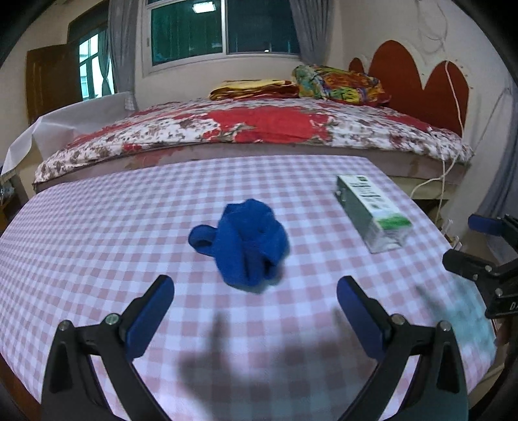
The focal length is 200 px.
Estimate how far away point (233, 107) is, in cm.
62.4
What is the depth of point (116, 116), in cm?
111.2
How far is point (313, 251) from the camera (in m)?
0.214
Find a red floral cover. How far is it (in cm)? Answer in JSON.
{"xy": [252, 126], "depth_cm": 44.5}
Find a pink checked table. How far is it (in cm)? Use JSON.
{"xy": [96, 233], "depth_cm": 25.1}
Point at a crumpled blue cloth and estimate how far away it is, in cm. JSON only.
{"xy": [247, 243], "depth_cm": 16.9}
